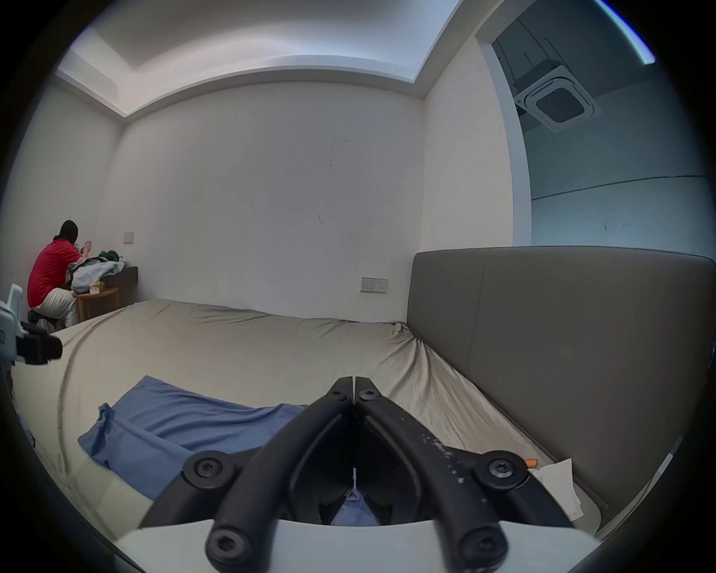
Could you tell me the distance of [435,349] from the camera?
0.957 m

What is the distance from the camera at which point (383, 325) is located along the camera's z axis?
1.390 metres

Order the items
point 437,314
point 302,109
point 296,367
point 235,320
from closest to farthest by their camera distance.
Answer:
point 296,367, point 437,314, point 235,320, point 302,109

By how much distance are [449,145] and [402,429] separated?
1364 millimetres

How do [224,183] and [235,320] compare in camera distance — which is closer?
[235,320]

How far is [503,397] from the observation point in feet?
1.557

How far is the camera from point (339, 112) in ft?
3.995

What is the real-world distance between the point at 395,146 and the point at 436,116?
0.387 metres

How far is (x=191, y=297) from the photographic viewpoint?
4.096ft

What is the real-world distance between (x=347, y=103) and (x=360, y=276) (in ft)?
4.402

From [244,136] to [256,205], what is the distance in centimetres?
59.8

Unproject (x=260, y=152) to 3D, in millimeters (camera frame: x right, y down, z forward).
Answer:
(-687, -952, 1191)

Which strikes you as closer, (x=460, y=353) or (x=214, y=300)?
(x=460, y=353)

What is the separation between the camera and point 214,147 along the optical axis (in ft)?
3.699

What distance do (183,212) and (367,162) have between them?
1410mm

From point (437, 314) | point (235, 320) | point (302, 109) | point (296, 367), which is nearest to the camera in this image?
point (296, 367)

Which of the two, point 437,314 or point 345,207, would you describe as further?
point 345,207

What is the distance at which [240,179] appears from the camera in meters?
1.200

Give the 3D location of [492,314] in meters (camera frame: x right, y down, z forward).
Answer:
(0.428, 0.087, 0.588)

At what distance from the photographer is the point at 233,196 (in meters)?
1.208

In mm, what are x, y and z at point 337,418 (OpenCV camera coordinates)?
(-8, 52, 74)

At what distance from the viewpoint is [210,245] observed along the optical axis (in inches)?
48.36

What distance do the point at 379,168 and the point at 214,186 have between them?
1190 mm
